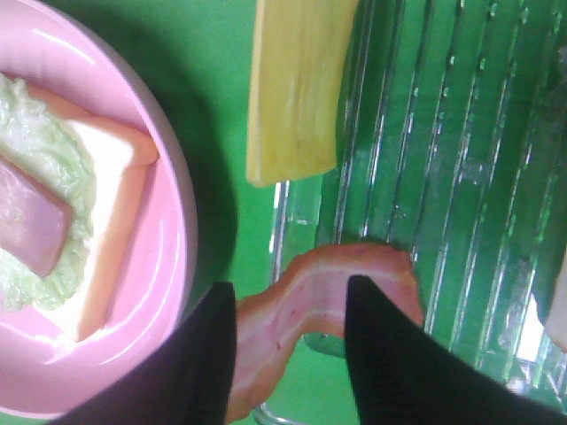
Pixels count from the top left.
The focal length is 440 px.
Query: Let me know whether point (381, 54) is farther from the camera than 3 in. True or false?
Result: true
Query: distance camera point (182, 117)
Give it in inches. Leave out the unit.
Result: 8.1
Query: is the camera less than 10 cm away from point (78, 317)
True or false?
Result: false
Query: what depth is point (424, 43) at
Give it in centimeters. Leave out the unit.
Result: 17.2
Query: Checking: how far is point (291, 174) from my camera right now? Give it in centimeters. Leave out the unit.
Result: 14.1
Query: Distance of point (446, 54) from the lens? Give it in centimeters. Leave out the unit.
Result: 17.0
